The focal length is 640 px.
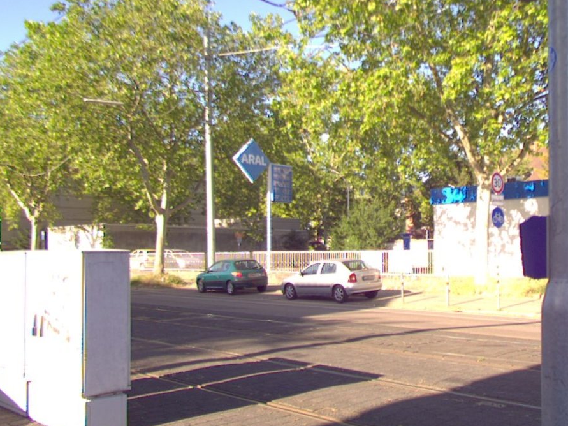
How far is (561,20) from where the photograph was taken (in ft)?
5.78

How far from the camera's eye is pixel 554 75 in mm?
1746

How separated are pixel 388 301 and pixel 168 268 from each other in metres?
20.3

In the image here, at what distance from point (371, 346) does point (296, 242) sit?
46.2 meters

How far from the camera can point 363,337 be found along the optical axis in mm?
10131

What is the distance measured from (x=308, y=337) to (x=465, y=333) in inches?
105

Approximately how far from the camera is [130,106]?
3296 cm

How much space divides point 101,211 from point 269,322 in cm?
6037

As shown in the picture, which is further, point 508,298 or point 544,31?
point 508,298

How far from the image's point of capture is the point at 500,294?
19.5 meters

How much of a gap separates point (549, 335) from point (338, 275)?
11309 mm

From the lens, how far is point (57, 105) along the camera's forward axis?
3620cm

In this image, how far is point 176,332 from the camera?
11.8 meters

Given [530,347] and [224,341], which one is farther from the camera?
[224,341]

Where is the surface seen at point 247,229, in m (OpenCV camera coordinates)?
(-2.81, 1.37, 52.78)

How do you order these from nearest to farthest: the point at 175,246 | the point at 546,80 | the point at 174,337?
1. the point at 546,80
2. the point at 174,337
3. the point at 175,246

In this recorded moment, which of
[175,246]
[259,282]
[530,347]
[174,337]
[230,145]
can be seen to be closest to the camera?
[530,347]

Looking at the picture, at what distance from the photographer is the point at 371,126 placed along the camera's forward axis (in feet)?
63.7

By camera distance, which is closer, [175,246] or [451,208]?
[451,208]

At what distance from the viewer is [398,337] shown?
10.2 metres

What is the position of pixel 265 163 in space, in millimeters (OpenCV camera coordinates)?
(-777, -2352, 32112)

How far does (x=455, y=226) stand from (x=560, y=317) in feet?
41.0

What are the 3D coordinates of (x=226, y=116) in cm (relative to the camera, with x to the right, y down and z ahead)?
(-301, -518, 3684)
